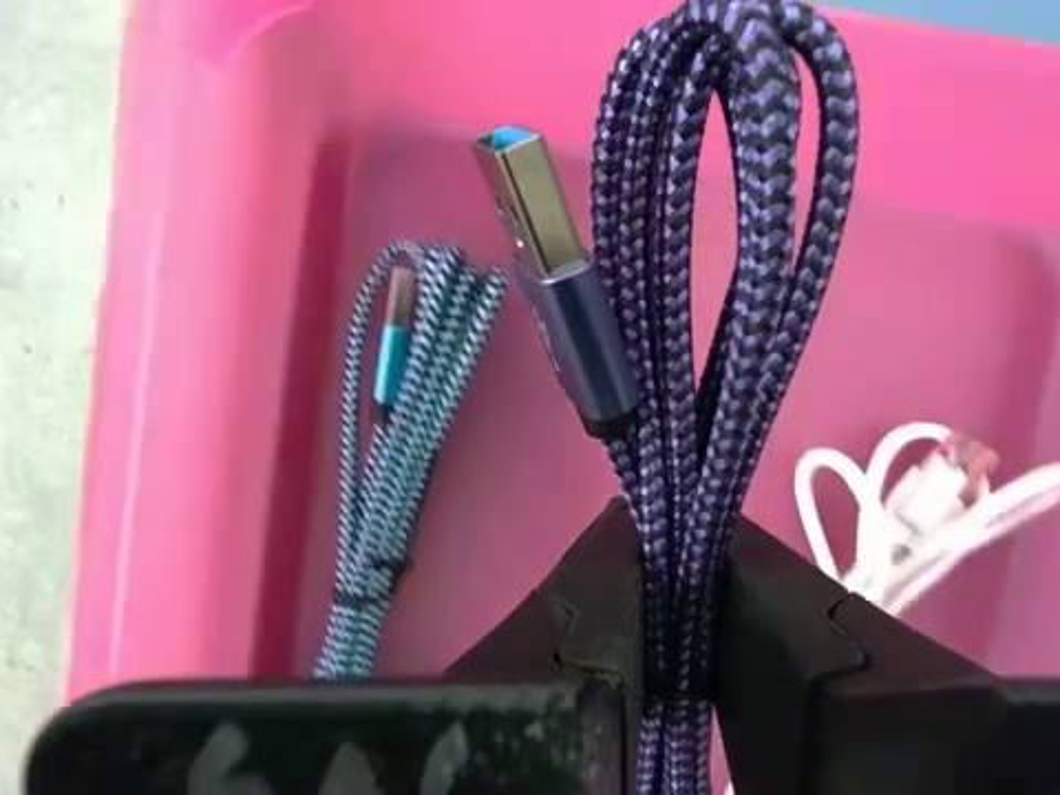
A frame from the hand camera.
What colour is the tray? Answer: pink
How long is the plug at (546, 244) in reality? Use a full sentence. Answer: The longest side of the plug at (546, 244) is approximately 3.7 centimetres.
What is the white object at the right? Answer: a bundled cable
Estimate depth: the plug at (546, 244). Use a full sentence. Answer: From where the picture was taken, the plug at (546, 244) is about 7.9 centimetres away.
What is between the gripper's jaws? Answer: a purple braided cable
